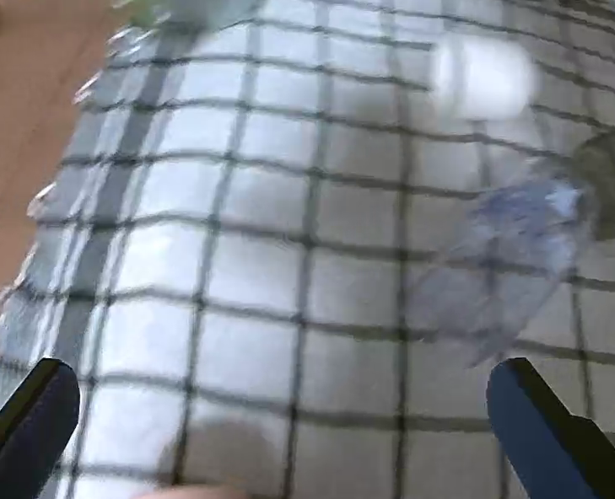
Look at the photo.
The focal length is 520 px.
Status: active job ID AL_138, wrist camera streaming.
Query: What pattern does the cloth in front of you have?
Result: It has a grid of dark lines on a white background.
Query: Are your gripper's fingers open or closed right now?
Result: They are open, with a wide gap between them.
Query: From where this photo was taken, how far away is the spot at <450, 174>? Tell me briefly.
Result: Close to 35.5 cm.
Query: How far away does the spot at <85, 361> sit from the point where this was shot? Tell me briefly.
Result: Depth: 28.4 cm.
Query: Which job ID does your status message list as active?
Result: The active job ID is AL_138.
Query: Okay, how far behind the spot at <448, 488> does the checked cloth at <288, 236> sit? Tell me briefly.
Result: It's 7.2 cm deeper.
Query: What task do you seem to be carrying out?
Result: Possibly reaching for something on the cloth
Query: Need depth of the spot at <353, 179> from the camera. Tell me briefly.
Result: Estimated at 35.1 cm.
